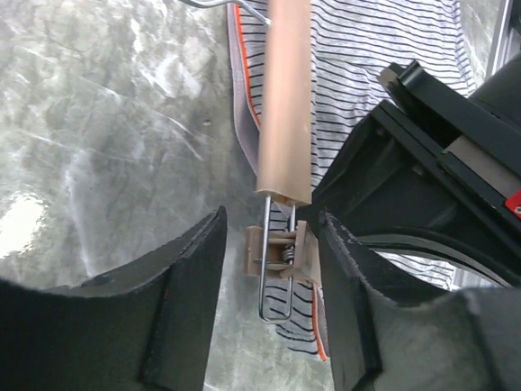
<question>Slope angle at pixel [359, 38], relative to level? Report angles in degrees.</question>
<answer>0</answer>
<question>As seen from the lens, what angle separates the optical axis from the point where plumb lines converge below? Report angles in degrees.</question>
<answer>26</answer>
